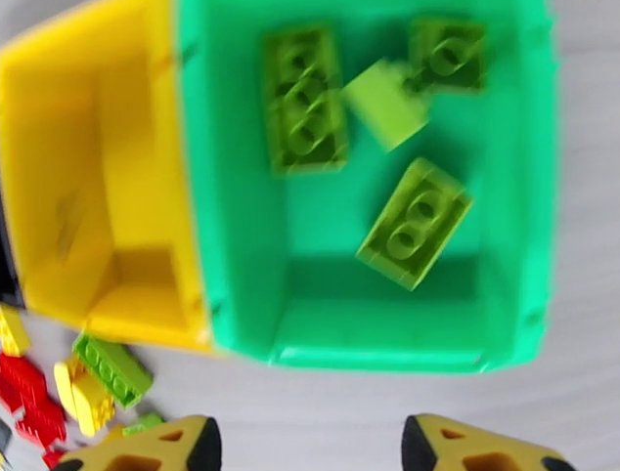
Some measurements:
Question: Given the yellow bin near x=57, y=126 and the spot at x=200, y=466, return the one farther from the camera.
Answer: yellow bin near x=57, y=126

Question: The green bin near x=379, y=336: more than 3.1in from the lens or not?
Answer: Yep

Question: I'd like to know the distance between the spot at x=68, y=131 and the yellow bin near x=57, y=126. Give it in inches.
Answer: 0.4

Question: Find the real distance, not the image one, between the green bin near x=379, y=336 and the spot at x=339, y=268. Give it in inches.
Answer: 1.7

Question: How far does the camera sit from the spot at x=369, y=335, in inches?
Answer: 7.2

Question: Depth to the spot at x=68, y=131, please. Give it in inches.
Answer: 7.9

